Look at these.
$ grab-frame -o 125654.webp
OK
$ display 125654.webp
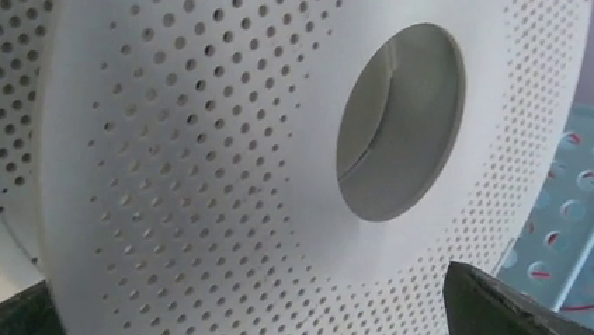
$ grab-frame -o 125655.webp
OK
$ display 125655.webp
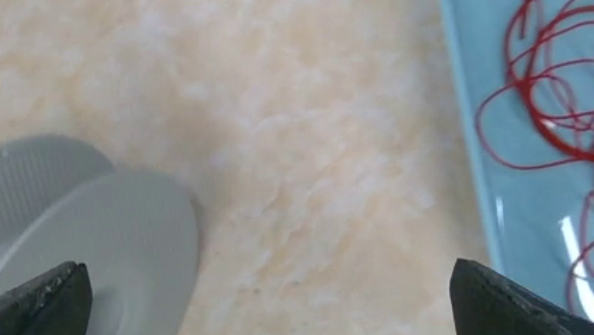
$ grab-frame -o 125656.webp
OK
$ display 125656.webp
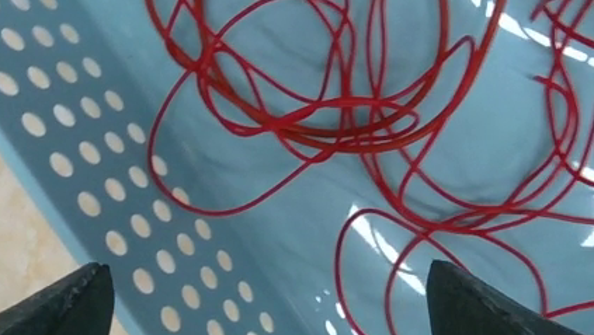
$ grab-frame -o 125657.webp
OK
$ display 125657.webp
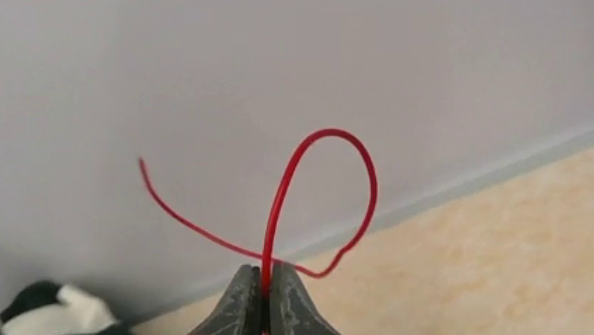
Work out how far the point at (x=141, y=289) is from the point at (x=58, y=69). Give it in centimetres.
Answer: Just about 42.7 centimeters.
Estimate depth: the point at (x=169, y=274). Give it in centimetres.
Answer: The depth is 95.9 centimeters.
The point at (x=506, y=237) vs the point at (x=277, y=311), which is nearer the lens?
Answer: Going with the point at (x=277, y=311).
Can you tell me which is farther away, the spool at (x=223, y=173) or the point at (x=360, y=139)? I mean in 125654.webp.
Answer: The point at (x=360, y=139) is the farther one.
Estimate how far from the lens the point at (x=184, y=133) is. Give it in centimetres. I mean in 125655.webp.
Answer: The camera is 46.4 centimeters from the point at (x=184, y=133).
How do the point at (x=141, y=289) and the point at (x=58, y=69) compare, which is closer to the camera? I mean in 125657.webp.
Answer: The point at (x=58, y=69) sits closer.
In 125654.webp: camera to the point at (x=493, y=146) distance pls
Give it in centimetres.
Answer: About 19.8 centimeters from the camera.
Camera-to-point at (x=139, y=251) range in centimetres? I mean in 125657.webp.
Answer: 91.8 centimeters or so.
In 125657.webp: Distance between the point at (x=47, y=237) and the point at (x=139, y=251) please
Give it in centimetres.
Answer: It comes to 13.8 centimeters.
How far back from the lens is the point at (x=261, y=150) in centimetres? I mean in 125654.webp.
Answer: About 12.6 centimeters.
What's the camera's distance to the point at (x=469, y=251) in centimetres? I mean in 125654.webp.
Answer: I'd say 21.1 centimeters.
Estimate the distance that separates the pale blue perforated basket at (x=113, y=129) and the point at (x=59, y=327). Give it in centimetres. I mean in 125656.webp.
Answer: Roughly 12.0 centimeters in a straight line.
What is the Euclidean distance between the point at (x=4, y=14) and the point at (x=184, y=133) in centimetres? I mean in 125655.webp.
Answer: ~21.2 centimeters
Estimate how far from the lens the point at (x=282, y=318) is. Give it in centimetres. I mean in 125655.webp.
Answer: The point at (x=282, y=318) sits about 42.3 centimeters away.
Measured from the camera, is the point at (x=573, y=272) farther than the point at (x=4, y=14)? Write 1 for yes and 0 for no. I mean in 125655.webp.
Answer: 0
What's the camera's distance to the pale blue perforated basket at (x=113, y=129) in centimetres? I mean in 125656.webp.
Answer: About 21.9 centimeters.
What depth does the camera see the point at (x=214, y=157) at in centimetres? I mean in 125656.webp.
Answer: That's 24.9 centimeters.
